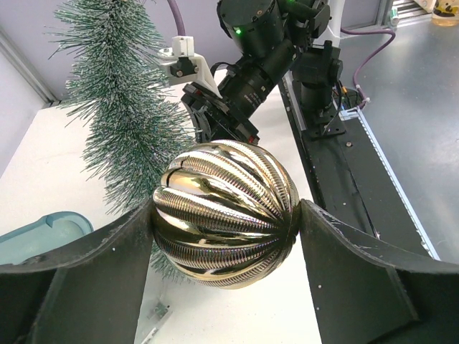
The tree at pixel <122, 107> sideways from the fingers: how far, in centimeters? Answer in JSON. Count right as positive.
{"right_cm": -8.9}
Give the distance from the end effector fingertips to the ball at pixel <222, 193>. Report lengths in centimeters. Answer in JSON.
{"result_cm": 3.0}
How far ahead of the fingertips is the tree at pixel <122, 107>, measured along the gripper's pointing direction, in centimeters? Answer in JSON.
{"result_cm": 10.8}
